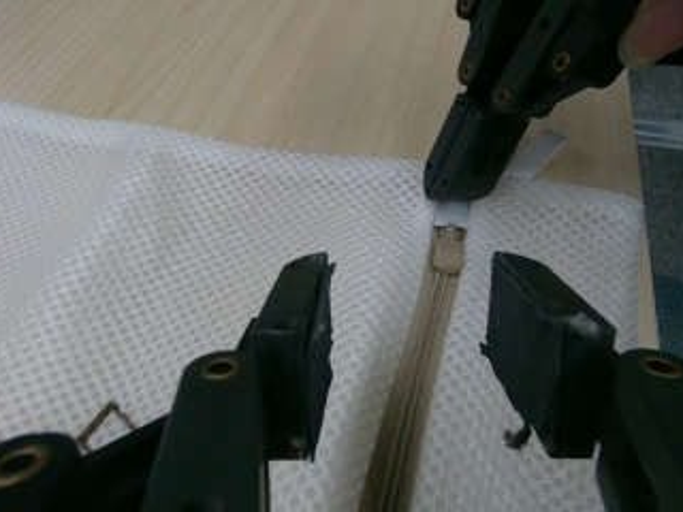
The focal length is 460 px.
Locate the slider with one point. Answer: x=447, y=254
